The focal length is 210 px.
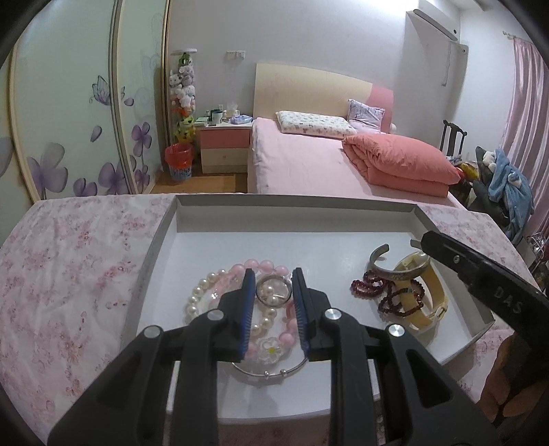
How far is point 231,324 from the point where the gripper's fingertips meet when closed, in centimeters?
5.8

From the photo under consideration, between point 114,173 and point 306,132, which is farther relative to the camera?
point 306,132

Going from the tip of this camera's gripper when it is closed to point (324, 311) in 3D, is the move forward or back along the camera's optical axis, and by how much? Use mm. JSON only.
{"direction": "back", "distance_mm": 50}

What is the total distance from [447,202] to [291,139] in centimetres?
118.4

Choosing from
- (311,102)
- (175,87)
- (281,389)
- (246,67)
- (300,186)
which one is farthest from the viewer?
(311,102)

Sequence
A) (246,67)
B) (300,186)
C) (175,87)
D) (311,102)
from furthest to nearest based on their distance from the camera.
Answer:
(311,102), (246,67), (175,87), (300,186)

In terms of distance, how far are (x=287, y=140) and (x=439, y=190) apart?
1095 millimetres

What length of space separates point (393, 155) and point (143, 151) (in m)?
1.749

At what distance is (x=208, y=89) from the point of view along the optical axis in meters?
1.639

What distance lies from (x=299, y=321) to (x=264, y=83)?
2.034m

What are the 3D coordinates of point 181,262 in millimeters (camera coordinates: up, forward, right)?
(-38, 189, -90)

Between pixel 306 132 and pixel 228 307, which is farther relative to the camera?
pixel 306 132

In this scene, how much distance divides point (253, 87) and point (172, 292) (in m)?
2.036

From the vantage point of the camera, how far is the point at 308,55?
59.61 inches

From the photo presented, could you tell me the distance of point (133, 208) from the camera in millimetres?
248

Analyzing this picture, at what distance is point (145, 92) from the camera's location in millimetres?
1211

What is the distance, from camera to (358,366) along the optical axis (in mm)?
51

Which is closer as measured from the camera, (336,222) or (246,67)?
(336,222)

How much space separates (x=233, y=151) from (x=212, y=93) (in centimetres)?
66.0

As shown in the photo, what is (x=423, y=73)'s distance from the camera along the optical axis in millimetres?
1549

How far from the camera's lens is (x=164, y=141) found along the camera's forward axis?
5.890 ft

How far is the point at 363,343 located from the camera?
61 millimetres

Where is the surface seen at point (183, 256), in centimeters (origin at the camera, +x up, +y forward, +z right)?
(-3.2, 19.6, -9.1)

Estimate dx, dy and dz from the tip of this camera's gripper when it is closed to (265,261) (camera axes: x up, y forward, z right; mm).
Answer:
(1, 54, -8)

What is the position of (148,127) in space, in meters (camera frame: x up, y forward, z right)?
(0.804, 1.406, -1.055)

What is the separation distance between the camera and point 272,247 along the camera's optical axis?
0.218 meters

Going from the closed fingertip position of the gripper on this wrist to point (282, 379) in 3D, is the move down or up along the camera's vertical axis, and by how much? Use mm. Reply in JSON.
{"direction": "down", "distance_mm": 74}
